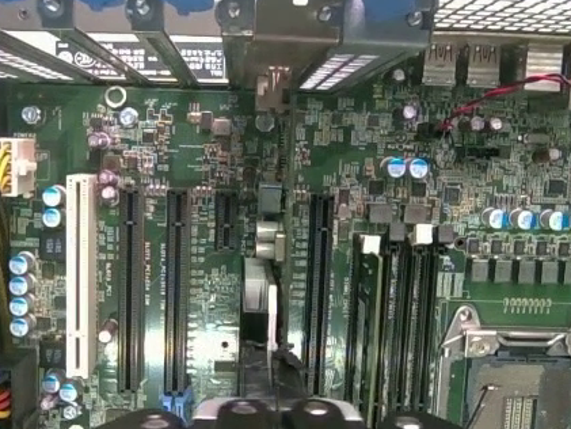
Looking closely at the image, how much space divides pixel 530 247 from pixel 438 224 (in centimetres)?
4.3

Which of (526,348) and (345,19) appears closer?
(345,19)

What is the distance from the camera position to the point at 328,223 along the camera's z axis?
0.760 ft

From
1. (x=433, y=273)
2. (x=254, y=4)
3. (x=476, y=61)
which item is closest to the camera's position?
(x=254, y=4)

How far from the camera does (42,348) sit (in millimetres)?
228

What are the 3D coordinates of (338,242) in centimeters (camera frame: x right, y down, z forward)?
(2.3, 1.2, 23.7)

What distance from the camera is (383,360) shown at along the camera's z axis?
0.799 feet

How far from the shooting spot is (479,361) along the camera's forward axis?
0.812 ft

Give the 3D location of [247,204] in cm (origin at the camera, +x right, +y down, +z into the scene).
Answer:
(-1.7, -0.5, 23.2)

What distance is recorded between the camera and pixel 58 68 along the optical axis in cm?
17.9

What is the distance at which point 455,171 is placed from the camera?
0.238 meters

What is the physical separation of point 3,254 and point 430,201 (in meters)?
0.187

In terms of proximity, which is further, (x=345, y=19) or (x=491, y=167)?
(x=491, y=167)

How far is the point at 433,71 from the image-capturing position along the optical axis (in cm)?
21.6

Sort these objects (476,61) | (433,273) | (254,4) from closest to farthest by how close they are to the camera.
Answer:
(254,4) → (476,61) → (433,273)

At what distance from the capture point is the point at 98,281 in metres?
0.228

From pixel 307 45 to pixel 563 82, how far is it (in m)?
0.131

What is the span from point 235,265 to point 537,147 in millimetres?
142

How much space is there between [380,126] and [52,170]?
0.143 metres

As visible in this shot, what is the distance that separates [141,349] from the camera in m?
0.234

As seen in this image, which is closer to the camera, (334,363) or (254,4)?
(254,4)

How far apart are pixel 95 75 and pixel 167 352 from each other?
0.122m

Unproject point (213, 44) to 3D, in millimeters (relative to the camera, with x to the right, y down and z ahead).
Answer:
(-18, -43, 134)
